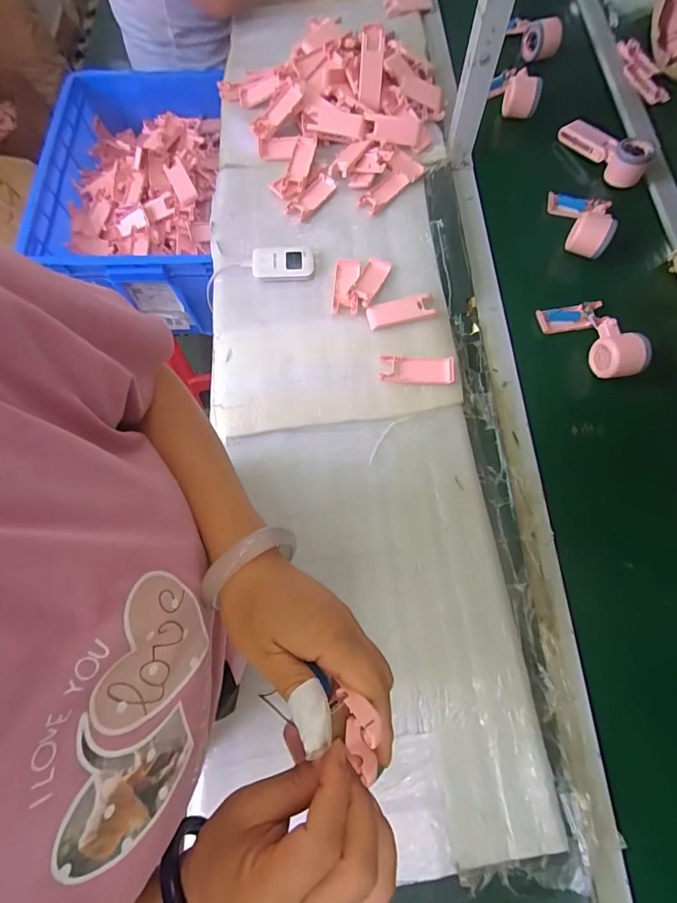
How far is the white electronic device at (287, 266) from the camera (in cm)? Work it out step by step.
Opposite edges: (251, 264), (314, 264)
Real span ≈ 9.9 cm
Span in the image = 314 - 251 = 63 px
Focal length ≈ 420 px
Distance = focal length × real span / span in the image = 420 × 9.9 / 63 = 66.0 cm
